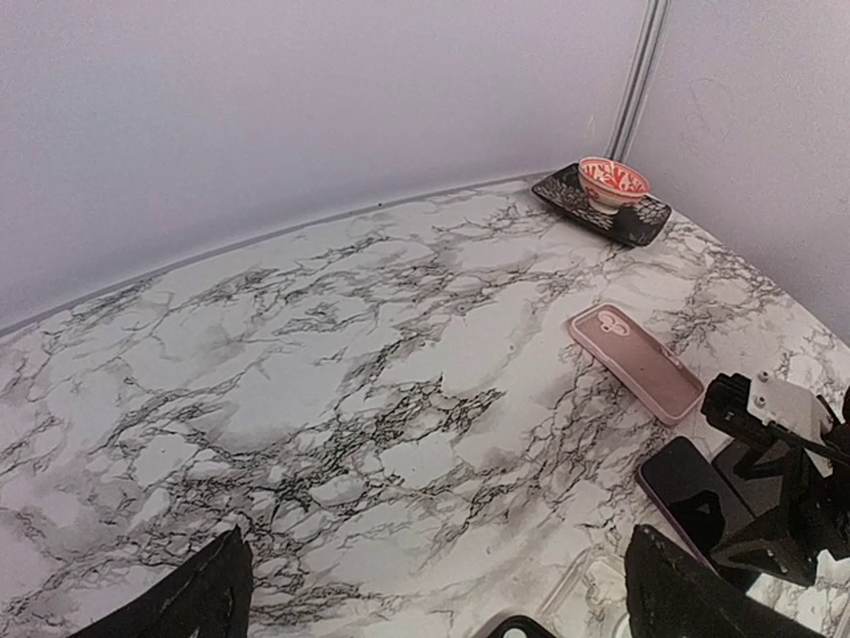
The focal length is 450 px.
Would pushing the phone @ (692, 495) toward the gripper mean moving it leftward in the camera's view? Yes
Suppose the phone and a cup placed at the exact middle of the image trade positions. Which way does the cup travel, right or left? Right
